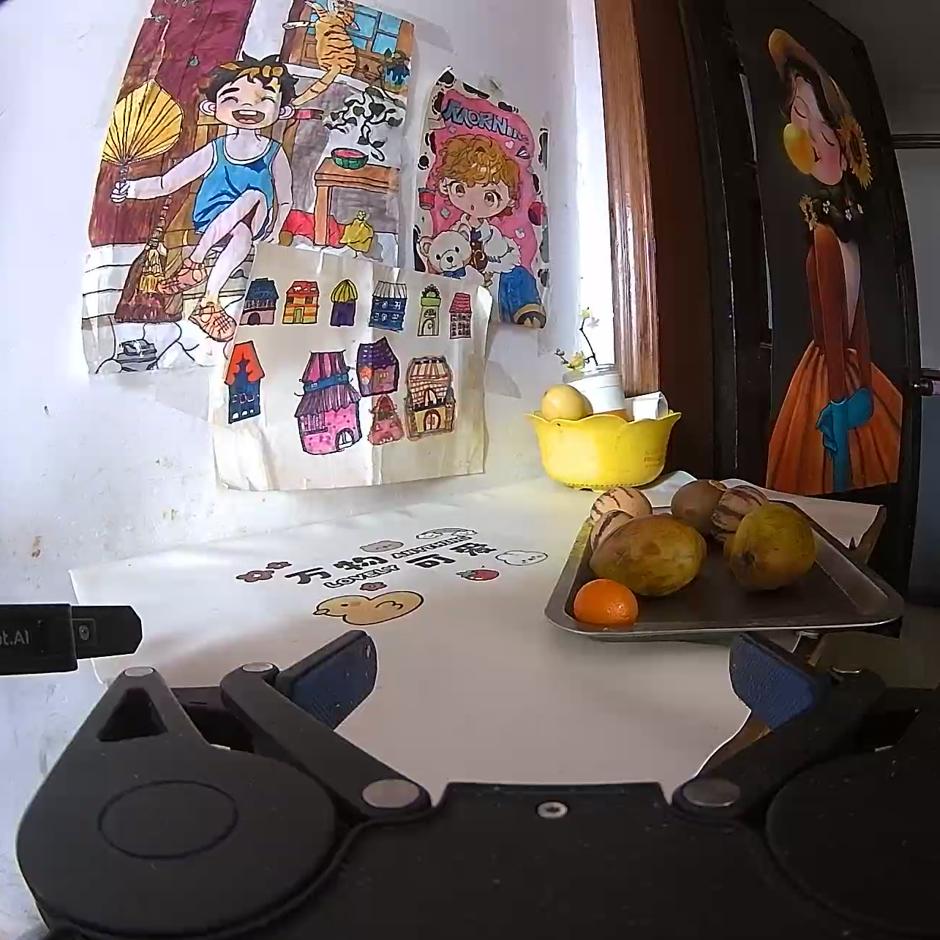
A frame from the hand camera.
breadth of the small orange ... 3.3 cm
Distance (the metal tray @ (845, 595), the yellow bowl @ (601, 450)) ... 41.2 cm
